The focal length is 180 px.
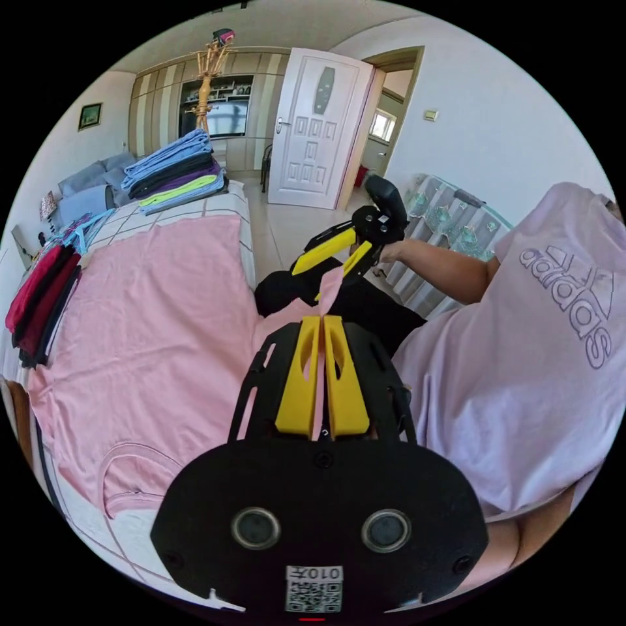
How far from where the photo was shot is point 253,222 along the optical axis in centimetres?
213.1

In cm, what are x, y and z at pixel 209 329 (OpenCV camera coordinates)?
(-21.8, 2.0, 34.7)

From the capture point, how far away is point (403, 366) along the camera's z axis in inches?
13.41

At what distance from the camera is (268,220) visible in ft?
7.419

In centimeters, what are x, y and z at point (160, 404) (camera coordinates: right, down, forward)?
(-27.2, 14.9, 23.5)

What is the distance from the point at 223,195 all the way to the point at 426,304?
1.450m

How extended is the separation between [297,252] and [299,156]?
5.433 feet

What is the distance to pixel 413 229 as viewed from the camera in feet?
3.892

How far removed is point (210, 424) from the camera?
24.7 cm

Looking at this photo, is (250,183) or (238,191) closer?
(238,191)

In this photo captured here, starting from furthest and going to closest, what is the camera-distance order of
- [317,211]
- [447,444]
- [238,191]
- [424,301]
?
[317,211] > [424,301] > [238,191] > [447,444]

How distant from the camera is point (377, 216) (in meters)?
0.260

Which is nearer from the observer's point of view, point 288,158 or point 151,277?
point 151,277

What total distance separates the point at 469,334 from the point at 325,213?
10.104 ft

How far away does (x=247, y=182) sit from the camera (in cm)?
304.0

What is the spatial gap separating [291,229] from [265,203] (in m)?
0.948

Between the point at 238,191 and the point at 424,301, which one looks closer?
the point at 238,191

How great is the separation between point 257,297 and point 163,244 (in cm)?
41.9

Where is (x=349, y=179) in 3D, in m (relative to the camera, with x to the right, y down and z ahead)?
(0.593, -2.336, 2.508)

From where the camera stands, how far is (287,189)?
8.078ft

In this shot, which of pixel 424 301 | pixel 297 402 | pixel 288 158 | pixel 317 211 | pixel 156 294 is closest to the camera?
pixel 297 402

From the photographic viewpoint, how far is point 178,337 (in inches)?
12.52

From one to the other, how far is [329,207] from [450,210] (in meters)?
2.447
